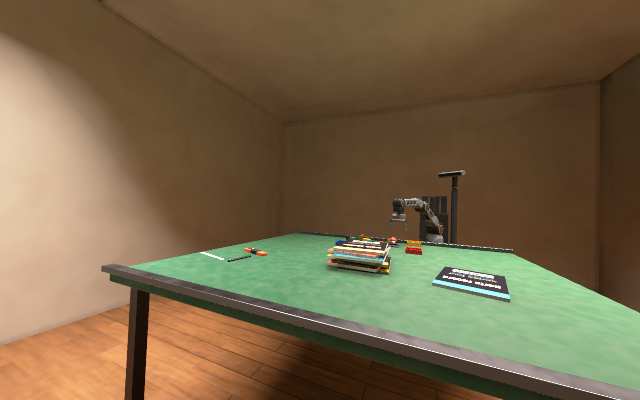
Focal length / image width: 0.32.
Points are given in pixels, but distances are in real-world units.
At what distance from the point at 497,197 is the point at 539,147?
80.9cm

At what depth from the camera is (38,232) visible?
1.644 m

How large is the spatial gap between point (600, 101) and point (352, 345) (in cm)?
436.9

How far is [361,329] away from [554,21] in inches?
120.90

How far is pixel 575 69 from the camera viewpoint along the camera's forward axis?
259.8 centimetres

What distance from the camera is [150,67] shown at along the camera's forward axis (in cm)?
230.2

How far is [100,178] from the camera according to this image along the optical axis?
6.426ft

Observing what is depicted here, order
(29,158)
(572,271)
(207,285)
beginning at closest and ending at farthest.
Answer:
1. (207,285)
2. (29,158)
3. (572,271)

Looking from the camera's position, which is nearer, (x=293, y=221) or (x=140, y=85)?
(x=140, y=85)

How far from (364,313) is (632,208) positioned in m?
3.581

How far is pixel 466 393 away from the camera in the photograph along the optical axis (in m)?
1.252

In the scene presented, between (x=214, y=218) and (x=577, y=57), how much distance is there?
461.3 centimetres

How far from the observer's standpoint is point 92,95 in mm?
1898

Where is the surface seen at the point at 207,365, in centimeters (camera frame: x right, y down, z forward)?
(-69.9, 102.9, 139.4)

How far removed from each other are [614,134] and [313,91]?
3644mm

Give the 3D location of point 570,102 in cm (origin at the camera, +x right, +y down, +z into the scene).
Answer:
(321.9, -125.3, 288.2)

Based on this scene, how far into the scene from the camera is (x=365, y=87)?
3155mm

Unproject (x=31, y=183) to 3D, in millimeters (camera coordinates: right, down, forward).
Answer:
(-2069, -118, 1608)

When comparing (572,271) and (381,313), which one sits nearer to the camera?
(381,313)

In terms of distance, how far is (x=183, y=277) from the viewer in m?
0.813

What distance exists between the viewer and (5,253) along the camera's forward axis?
1.513m

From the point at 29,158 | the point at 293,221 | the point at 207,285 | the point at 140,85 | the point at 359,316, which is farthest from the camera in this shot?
the point at 293,221

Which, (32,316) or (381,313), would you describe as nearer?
(381,313)
